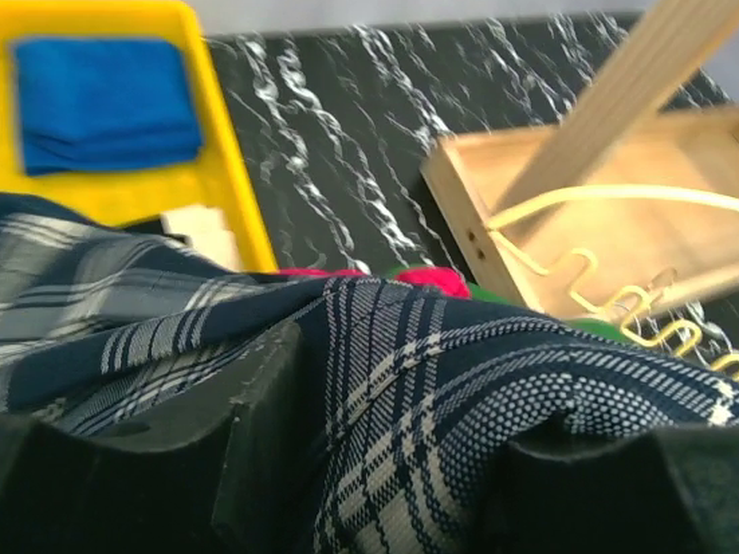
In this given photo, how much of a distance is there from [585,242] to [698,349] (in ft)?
0.545

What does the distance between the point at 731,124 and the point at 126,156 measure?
2.714 ft

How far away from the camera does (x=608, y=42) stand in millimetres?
841

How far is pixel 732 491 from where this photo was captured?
0.109 feet

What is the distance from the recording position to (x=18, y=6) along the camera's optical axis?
0.470 meters

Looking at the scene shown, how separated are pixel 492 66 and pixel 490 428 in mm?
730

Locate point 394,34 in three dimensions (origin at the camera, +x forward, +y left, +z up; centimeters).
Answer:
(69.6, -3.4, 32.7)

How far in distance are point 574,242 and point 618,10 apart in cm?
56.6

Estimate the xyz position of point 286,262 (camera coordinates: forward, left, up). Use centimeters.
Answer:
(48.4, 7.7, 1.4)

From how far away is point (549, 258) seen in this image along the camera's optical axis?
22.27 inches

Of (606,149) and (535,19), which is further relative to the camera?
(535,19)

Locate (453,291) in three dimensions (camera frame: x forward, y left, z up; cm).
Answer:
(35.5, -5.7, -1.0)

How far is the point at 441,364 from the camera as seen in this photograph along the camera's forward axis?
100 millimetres

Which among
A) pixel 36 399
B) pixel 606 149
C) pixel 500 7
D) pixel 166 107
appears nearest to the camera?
pixel 36 399

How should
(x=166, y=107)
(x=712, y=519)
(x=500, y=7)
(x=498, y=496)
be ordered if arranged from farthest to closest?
1. (x=500, y=7)
2. (x=166, y=107)
3. (x=498, y=496)
4. (x=712, y=519)

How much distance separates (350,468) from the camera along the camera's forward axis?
0.329ft

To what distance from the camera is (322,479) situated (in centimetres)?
10.7

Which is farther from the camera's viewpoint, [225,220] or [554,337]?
[225,220]

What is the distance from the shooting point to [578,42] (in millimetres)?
816

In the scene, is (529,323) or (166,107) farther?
(166,107)

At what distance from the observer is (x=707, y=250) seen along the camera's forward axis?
642 millimetres

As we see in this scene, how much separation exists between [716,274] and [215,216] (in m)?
0.518

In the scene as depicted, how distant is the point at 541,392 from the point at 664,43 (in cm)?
33.2
